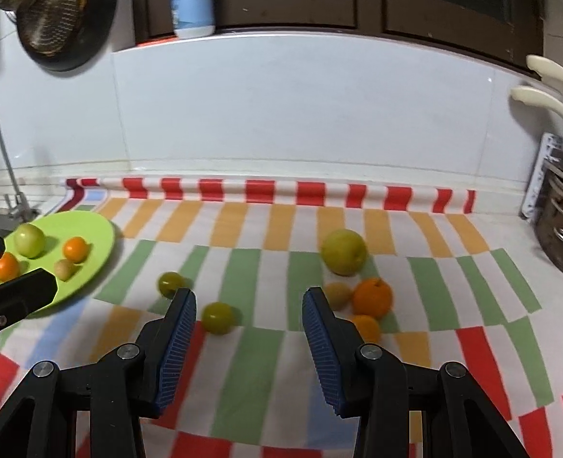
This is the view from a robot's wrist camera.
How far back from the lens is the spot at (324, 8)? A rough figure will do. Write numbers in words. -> thirty-six centimetres
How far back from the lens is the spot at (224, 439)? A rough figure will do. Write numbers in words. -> seventeen centimetres
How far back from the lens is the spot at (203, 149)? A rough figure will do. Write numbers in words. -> forty-three centimetres
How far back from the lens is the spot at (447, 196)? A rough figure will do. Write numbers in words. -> forty-two centimetres
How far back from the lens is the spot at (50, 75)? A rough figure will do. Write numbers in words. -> thirty-five centimetres
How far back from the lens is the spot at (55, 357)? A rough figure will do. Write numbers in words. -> twenty centimetres
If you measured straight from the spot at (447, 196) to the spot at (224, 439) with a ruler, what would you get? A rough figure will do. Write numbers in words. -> forty-four centimetres
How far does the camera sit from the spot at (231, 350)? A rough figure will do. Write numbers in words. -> twenty-four centimetres
